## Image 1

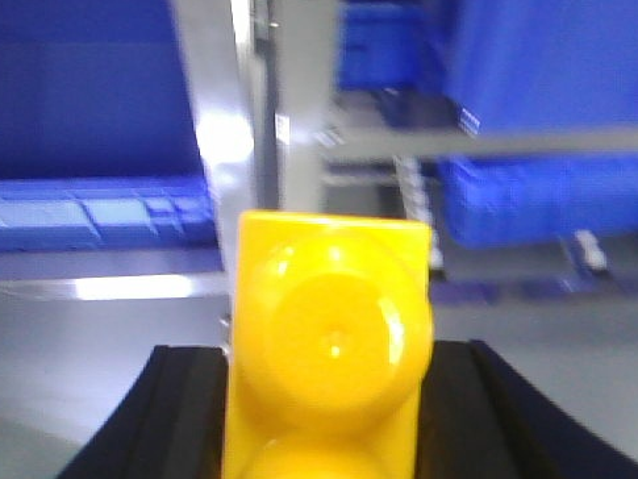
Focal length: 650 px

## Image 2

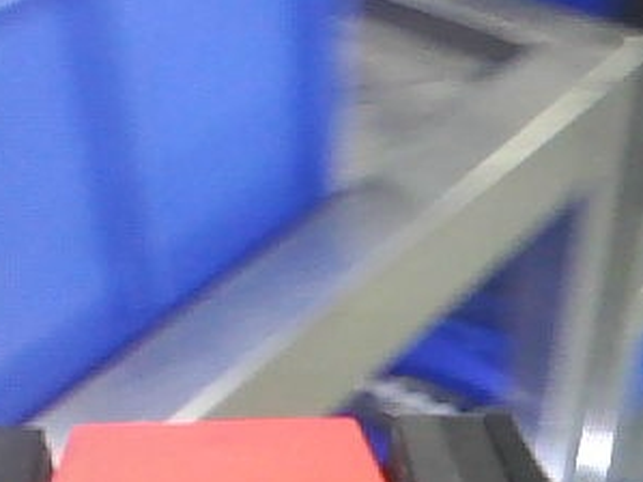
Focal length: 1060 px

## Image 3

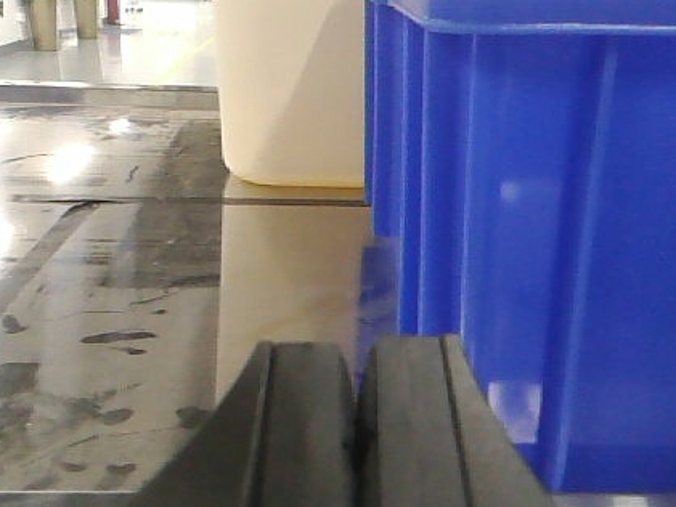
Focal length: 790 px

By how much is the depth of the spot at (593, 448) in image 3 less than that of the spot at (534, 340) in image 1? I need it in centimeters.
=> 94.3 centimetres.
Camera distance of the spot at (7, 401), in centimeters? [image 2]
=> About 32.4 centimetres.
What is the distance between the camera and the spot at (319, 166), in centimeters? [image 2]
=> About 40.5 centimetres.
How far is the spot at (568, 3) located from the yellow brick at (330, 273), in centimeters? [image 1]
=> About 37.9 centimetres.
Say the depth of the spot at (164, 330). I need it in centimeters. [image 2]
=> About 36.2 centimetres.
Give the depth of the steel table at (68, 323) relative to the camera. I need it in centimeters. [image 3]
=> About 38.5 centimetres.
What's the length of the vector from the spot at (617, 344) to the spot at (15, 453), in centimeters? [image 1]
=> About 106.2 centimetres.
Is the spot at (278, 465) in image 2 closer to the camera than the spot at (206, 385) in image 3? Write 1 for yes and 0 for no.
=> 1
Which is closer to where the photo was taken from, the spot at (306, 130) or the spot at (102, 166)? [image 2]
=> The spot at (102, 166).
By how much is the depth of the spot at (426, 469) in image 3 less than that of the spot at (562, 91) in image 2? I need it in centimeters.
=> 38.7 centimetres.
